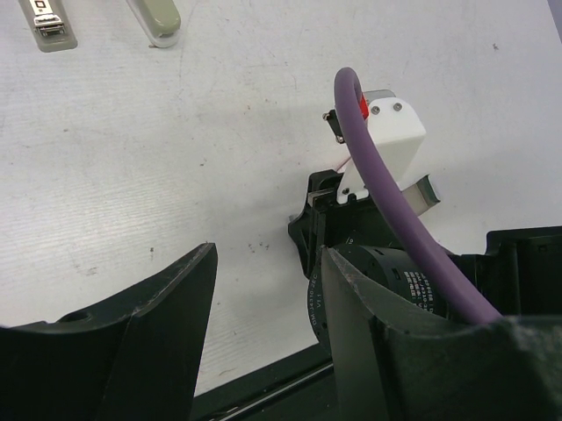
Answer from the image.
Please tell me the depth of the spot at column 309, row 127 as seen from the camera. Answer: 402 mm
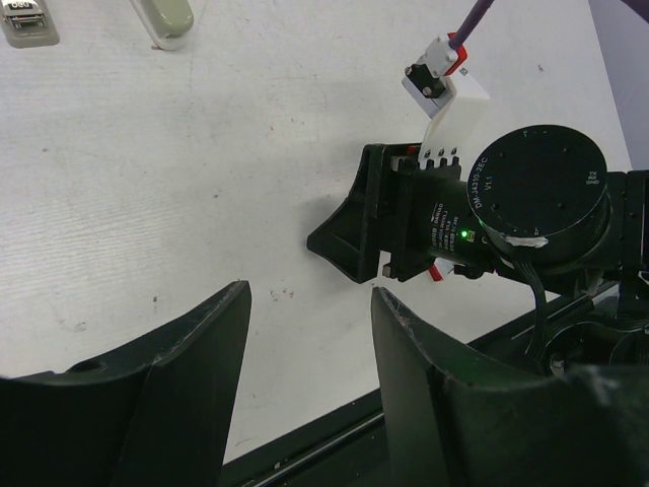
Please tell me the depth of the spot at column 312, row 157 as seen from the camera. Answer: 385 mm
